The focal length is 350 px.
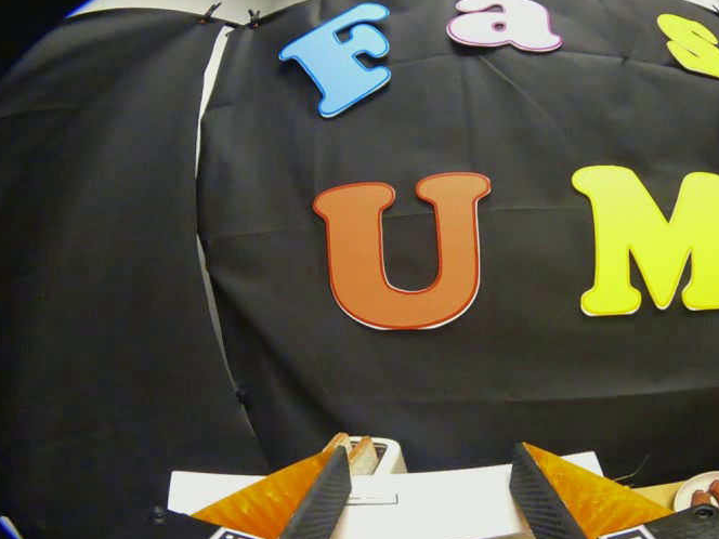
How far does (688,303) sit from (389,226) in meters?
0.545

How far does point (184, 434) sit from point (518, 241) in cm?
74.3

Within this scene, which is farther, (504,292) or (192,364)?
(192,364)

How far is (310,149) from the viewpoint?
0.649 meters

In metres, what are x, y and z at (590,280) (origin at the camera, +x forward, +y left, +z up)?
(0.457, -0.361, -0.011)

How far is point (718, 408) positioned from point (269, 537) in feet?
2.492

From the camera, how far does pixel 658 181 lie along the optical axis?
0.394 meters

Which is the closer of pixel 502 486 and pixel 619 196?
pixel 502 486

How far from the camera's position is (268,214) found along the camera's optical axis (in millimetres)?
658

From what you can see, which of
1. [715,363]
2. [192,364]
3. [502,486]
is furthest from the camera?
[192,364]

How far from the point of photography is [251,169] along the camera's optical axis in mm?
666

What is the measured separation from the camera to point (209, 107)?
0.680 meters

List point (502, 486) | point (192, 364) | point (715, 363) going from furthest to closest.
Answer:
point (192, 364)
point (715, 363)
point (502, 486)

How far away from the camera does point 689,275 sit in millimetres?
375

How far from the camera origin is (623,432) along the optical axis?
41.3 cm

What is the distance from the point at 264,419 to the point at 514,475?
0.687 meters

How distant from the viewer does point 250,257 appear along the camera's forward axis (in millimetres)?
661

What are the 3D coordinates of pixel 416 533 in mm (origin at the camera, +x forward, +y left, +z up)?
(101, -15, -121)

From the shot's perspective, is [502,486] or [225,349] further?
[225,349]

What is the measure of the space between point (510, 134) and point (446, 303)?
34.7 cm

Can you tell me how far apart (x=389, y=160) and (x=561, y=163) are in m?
0.294

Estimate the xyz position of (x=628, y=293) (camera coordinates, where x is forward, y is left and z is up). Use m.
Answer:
(0.428, -0.424, -0.031)

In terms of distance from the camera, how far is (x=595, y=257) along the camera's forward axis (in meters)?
0.453
